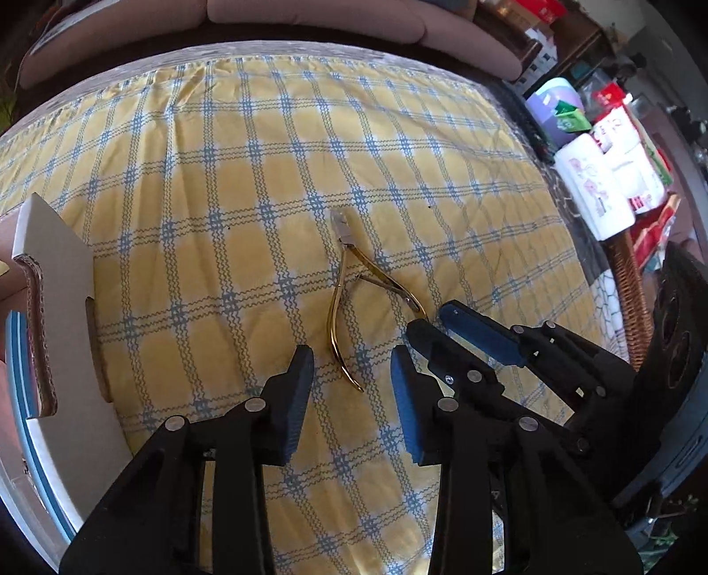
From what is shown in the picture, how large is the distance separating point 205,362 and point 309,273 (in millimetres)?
68

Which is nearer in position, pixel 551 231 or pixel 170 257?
pixel 170 257

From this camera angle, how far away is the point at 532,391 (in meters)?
0.173

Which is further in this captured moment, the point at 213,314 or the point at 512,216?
the point at 512,216

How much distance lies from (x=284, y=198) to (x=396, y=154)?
0.098m

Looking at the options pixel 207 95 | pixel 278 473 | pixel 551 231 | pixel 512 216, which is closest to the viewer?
pixel 278 473

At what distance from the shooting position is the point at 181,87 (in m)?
0.137

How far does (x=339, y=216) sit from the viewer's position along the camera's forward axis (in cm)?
15.7

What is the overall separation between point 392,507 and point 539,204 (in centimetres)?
32.8

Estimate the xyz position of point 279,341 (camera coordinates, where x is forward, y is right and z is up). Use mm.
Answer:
(125, -34, -27)

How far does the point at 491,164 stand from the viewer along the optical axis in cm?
23.7

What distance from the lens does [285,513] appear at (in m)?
0.096

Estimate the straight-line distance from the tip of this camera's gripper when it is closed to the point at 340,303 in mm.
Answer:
28

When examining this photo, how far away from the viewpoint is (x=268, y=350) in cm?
12.1

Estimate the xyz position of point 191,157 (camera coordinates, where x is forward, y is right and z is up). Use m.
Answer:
(0.131, -0.097, 0.077)

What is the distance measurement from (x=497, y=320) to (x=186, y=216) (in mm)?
210

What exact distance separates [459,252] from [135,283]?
7.88 inches

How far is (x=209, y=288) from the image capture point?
0.119 meters

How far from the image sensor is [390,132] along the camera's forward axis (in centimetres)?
19.7

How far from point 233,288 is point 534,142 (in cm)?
45.7

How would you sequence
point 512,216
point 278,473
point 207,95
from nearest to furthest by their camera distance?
point 278,473 → point 207,95 → point 512,216

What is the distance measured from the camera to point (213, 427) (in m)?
0.067

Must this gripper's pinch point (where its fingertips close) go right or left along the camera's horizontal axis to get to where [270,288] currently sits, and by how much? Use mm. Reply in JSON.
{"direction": "left", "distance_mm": 40}

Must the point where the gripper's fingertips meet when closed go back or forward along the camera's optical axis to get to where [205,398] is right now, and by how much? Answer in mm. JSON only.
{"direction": "back", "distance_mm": 28}

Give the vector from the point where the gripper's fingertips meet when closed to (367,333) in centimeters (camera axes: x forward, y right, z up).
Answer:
(1.1, 0.8, 1.0)

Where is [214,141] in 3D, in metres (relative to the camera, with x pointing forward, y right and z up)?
(0.140, -0.087, 0.091)

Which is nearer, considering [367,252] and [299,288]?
[299,288]
